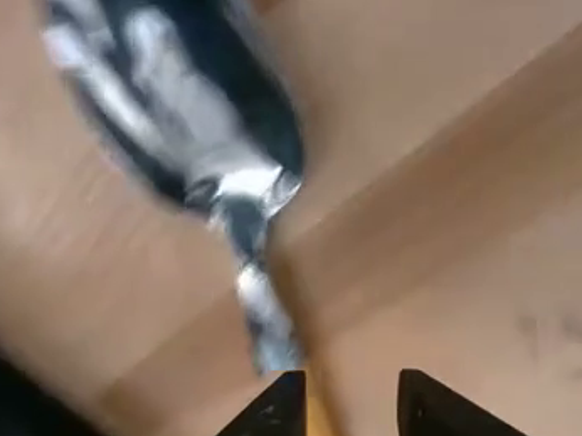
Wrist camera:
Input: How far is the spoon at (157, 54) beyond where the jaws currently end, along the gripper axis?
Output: 1.1cm
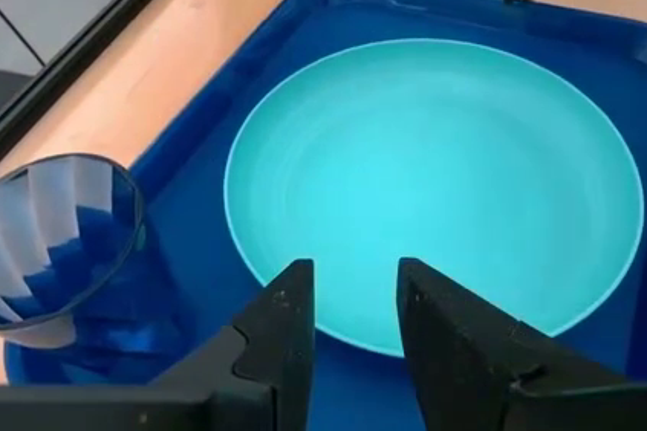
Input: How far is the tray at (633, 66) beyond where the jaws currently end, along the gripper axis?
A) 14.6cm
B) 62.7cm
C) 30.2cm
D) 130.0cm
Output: C
